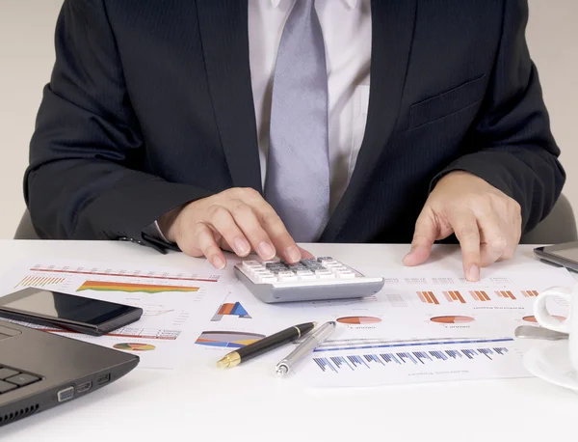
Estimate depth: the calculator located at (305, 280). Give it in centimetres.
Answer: 128.0 cm
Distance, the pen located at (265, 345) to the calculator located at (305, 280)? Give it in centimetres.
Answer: 15.2 cm
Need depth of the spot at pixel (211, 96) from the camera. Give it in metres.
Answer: 1.695 m
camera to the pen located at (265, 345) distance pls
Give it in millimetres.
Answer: 1145 mm
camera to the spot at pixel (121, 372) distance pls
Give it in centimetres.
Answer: 106.3 cm
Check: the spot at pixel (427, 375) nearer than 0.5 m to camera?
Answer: no
